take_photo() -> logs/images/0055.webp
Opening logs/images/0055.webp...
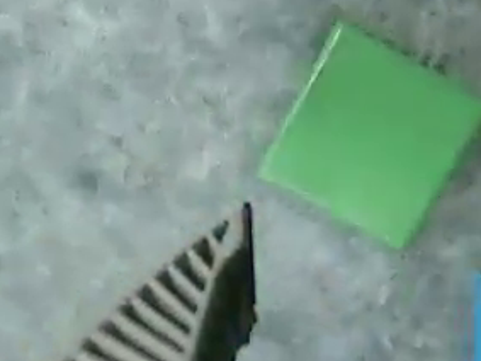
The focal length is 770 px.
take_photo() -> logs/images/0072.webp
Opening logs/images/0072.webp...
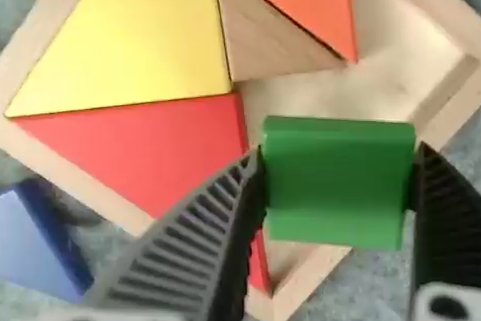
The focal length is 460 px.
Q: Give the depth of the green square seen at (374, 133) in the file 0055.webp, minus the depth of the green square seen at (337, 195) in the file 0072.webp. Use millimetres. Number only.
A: 28
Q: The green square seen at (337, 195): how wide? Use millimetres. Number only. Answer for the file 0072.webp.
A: 34
